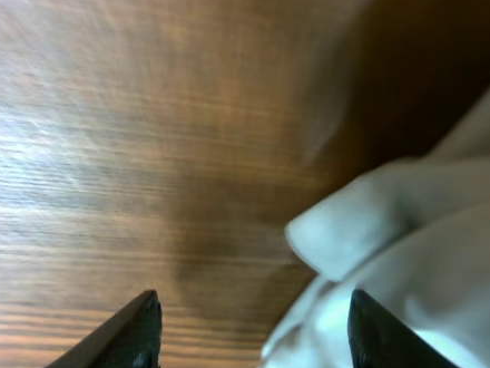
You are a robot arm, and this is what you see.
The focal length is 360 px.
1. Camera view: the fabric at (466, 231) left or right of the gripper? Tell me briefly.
Right!
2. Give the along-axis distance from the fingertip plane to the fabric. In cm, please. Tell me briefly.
Estimated 0.6 centimeters.
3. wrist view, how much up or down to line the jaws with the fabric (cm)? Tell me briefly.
Offset is 2.0 centimeters up.
